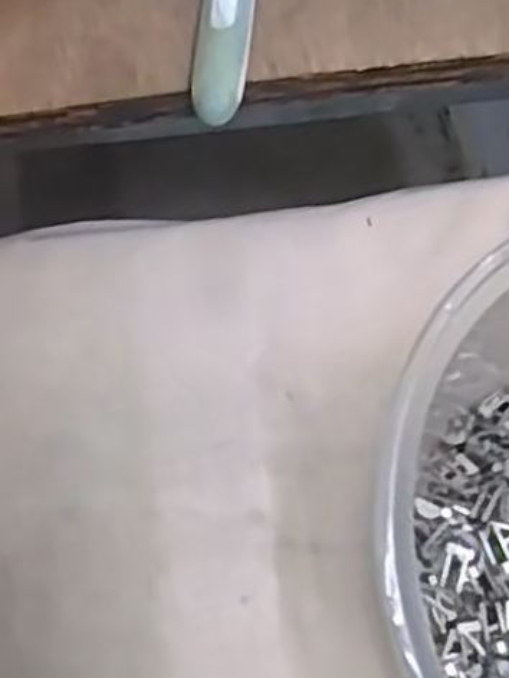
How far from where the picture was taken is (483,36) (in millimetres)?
257

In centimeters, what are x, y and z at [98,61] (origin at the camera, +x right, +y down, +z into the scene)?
(-4.2, -7.5, 24.7)

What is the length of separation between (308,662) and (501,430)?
2.82 inches

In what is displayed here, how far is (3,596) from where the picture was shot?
0.754ft

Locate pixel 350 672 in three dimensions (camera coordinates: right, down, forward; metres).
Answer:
(0.021, 0.075, 0.236)

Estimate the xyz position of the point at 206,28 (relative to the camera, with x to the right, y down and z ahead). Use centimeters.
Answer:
(-1.2, -8.2, 24.1)

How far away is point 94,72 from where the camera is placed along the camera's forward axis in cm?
24.6

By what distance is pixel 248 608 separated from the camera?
0.238 m

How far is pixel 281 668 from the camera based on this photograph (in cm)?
23.5

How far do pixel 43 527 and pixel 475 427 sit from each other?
10.8cm

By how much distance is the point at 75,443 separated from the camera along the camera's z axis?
24.5 cm

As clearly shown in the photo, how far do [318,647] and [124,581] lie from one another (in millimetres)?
47

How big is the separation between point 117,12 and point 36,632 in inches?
6.24

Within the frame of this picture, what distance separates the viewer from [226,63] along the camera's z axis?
236 mm

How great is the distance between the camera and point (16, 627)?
229 mm

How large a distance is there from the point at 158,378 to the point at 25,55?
94 mm

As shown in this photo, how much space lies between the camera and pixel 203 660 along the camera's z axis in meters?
0.233
